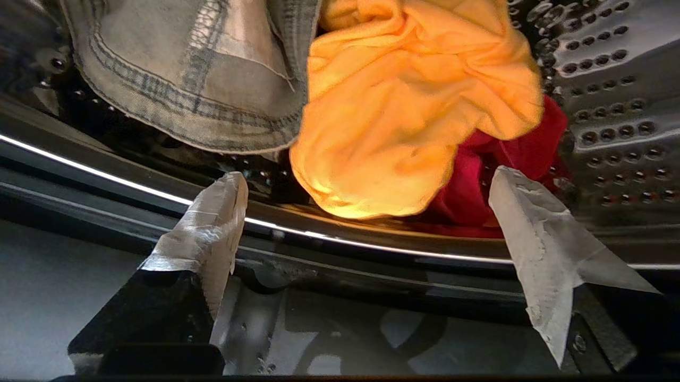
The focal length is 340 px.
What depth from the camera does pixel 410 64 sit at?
7.05 inches

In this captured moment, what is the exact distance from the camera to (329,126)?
7.34 inches

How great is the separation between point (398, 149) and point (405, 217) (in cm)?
4.3

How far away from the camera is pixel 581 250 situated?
0.082 m

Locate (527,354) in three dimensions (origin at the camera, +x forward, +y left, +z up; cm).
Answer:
(16.0, -8.7, -7.7)

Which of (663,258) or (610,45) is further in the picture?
(610,45)

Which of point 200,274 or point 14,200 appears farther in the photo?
point 14,200

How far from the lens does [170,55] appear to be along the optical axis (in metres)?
0.173

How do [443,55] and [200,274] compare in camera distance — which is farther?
[443,55]

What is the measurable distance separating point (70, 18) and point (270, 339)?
197 mm

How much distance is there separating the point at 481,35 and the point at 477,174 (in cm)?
7.5

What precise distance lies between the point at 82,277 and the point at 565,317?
19.5 centimetres

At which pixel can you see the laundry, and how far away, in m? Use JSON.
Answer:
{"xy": [404, 106], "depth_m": 0.176}

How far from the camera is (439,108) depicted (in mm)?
177

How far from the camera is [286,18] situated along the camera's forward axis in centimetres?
18.5

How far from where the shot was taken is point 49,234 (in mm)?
160

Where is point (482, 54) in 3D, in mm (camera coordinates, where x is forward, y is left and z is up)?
(178, -72, 72)

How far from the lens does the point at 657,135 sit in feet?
0.789
